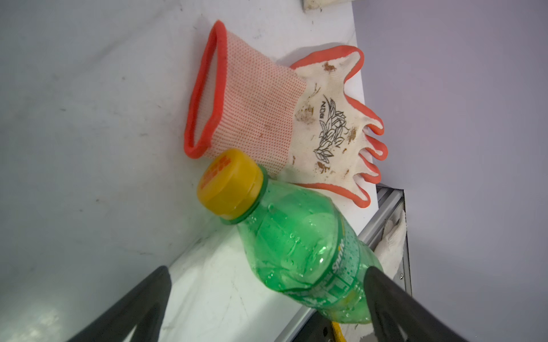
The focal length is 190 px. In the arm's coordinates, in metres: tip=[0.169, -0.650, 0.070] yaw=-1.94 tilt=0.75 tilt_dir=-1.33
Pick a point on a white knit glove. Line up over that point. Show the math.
White knit glove: at (311, 118)
Spot straight below the gripper: (226, 245)
Offset right in the image: about 0.065 m
Offset up in the image: about 0.083 m
Image right, in the arm's axes = (cos(yaw), sin(yaw)) = (cos(-1.94), sin(-1.94)) = (-0.361, -0.933)
Image up, in the arm's axes = (-sin(yaw), cos(yaw)) = (0.933, -0.361)
Move = offset right * image right + offset up * image up = 0.065 * (-0.361, -0.933) + 0.083 * (0.933, -0.361) = (0.054, -0.091) m
Target = tip + move = (0.169, -0.650) + (0.054, -0.091) = (0.223, -0.741) m
Distance to move = sqrt(0.054^2 + (-0.091)^2) = 0.106 m
Already lined up (within 0.02 m)? 0.106 >= 0.02, so no
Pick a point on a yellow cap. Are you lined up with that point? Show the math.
Yellow cap: at (230, 181)
Spot straight below the gripper: (226, 245)
Offset right in the image: about -0.018 m (as if seen from straight overhead; perspective puts the point's pixel right of the landing spot)
Offset up in the image: about 0.047 m
Image right, in the arm's axes = (cos(yaw), sin(yaw)) = (cos(-1.94), sin(-1.94)) = (-0.361, -0.933)
Image up, in the arm's axes = (-sin(yaw), cos(yaw)) = (0.933, -0.361)
Move = offset right * image right + offset up * image up = -0.018 * (-0.361, -0.933) + 0.047 * (0.933, -0.361) = (0.050, 0.000) m
Target = tip + move = (0.169, -0.650) + (0.050, 0.000) = (0.219, -0.650) m
Distance to move = sqrt(0.050^2 + 0.000^2) = 0.050 m
Lined up (within 0.02 m)? 0.050 >= 0.02, so no
